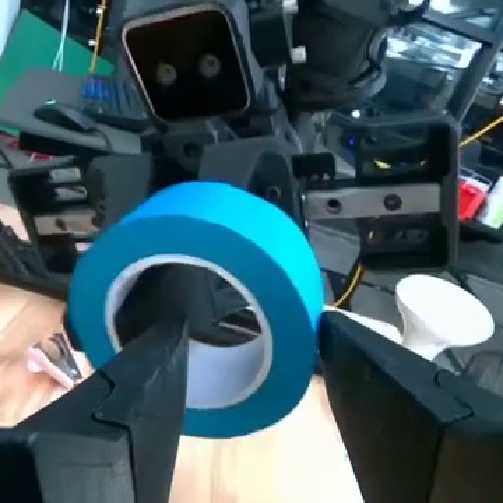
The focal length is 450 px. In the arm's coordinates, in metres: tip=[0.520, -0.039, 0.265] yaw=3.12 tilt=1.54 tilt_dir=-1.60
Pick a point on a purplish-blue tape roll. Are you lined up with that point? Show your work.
Purplish-blue tape roll: at (206, 225)
Where the gripper would land, going straight down: (260, 329)
Error right in the picture ~ -0.021 m
Error up in the picture ~ -0.007 m, after correcting for the viewing angle (in raw pixels, the point is above the landing spot)
Picture right, in the arm's axes = (cos(yaw), sin(yaw)) = (cos(3.12), sin(3.12)) = (-1.000, 0.022)
Picture up, in the arm's axes = (-sin(yaw), cos(yaw)) = (-0.022, -1.000)
Move = error right * picture right + error up * picture up = -0.021 * (-1.000, 0.022) + (-0.007) * (-0.022, -1.000) = (0.021, 0.007) m
Target = tip + move = (0.520, -0.039) + (0.021, 0.007) = (0.541, -0.032) m
Distance to move = sqrt(0.021**2 + 0.007**2) = 0.022 m
Lined up (within 0.02 m)? 0.022 >= 0.02, so no
